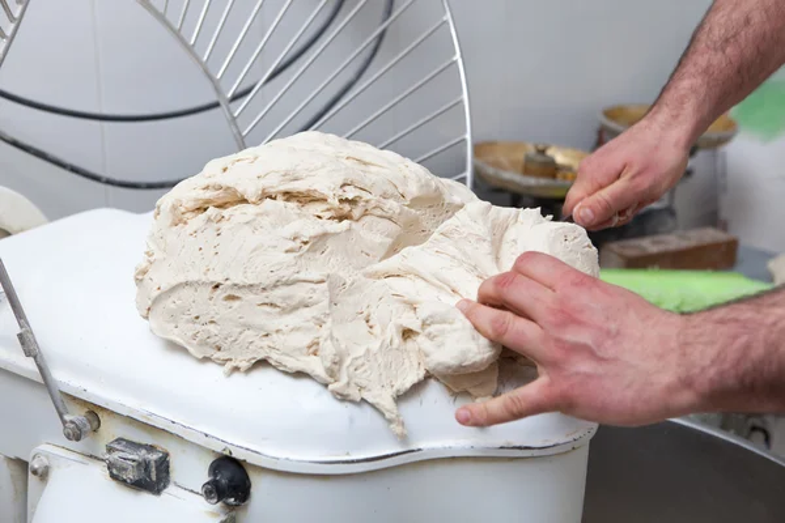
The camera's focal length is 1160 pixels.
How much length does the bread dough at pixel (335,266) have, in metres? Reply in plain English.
The longest side of the bread dough at pixel (335,266) is approximately 0.370 meters.
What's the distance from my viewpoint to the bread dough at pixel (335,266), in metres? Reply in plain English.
The camera sees the bread dough at pixel (335,266) at a depth of 0.958 meters.
